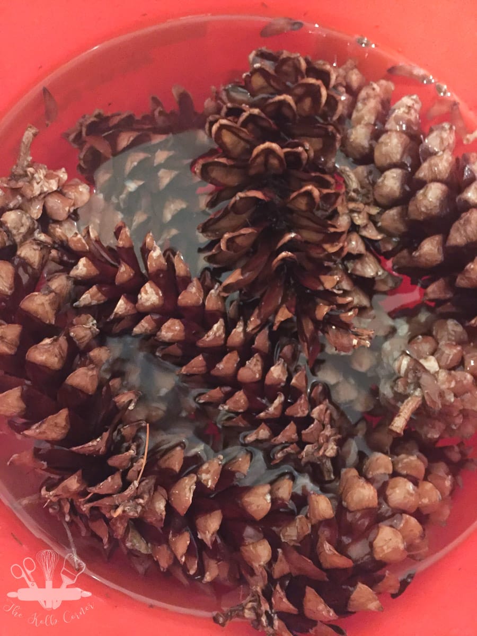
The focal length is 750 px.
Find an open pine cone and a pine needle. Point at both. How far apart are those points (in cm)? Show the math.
Open pine cone: at (290, 199), depth ≈ 32.5 cm
Pine needle: at (145, 454), depth ≈ 33.6 cm
Difference across the image ≈ 13.0 cm
Depth difference = 33.6 − 32.5 = 1.1 cm
Distance = √(difference across the image² + depth difference²) = √(13.0² + 1.1²) = 13.0 cm
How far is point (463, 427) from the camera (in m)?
0.35
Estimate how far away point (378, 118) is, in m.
0.37
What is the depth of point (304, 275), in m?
0.34
